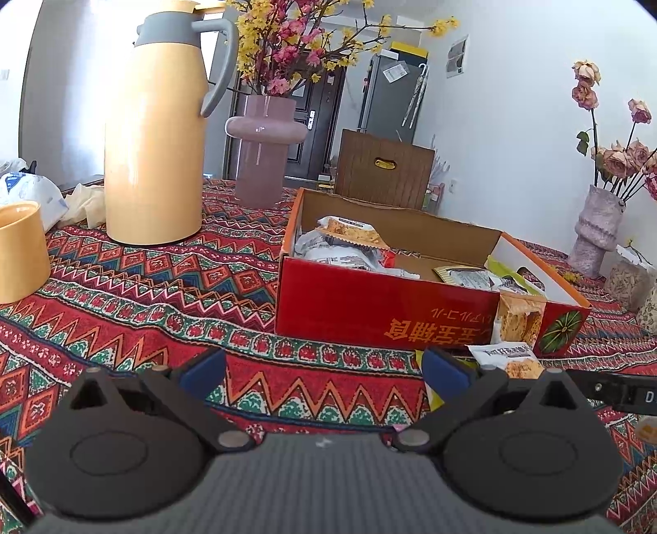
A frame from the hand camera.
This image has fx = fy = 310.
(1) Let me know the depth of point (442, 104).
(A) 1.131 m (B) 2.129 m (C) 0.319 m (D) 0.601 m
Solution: (B) 2.129 m
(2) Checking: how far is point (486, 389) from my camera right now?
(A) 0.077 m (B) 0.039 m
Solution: (A) 0.077 m
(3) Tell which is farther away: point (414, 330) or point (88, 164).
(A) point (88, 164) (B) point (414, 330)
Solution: (A) point (88, 164)
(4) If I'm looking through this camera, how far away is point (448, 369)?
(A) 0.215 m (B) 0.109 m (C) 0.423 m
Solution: (B) 0.109 m
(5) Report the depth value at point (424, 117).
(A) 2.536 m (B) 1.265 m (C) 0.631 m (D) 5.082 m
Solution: (A) 2.536 m
